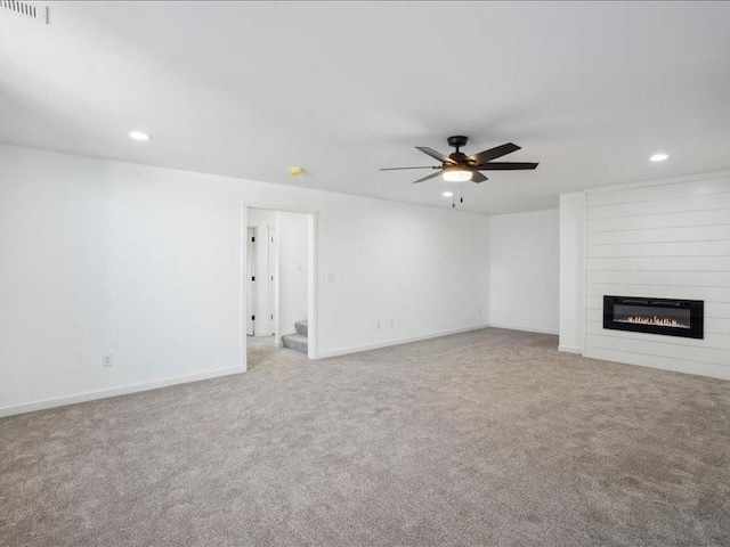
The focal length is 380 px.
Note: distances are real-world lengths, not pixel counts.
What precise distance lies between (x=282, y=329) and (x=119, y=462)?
3.92m

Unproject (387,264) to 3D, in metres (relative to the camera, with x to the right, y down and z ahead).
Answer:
(0.38, -0.15, 6.45)

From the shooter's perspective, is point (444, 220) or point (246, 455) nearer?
point (246, 455)

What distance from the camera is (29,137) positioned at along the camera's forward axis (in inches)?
129

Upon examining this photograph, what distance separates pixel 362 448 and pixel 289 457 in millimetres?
533

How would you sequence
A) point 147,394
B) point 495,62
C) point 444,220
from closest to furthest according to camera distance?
1. point 495,62
2. point 147,394
3. point 444,220

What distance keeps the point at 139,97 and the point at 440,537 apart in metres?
3.21

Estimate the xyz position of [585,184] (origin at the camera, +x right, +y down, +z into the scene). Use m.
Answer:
(3.04, -1.24, 5.23)

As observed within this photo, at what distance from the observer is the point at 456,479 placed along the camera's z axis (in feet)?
7.89

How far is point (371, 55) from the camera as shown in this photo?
206 cm

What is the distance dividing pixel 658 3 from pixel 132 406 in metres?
4.77

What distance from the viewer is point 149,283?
420 centimetres

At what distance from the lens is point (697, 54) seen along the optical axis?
2.03m

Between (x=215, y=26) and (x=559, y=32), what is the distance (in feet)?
5.46

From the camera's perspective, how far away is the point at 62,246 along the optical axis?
3.72m

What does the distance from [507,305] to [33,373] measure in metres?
7.74

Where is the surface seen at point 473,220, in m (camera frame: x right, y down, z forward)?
(2.32, -1.13, 8.06)

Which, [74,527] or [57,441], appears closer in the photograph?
[74,527]

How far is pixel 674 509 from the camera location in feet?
6.90

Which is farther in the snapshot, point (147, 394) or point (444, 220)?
point (444, 220)

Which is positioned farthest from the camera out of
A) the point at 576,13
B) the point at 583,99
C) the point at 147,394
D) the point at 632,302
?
the point at 632,302

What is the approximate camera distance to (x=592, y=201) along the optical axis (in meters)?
5.59

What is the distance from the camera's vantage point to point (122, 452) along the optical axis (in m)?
2.77
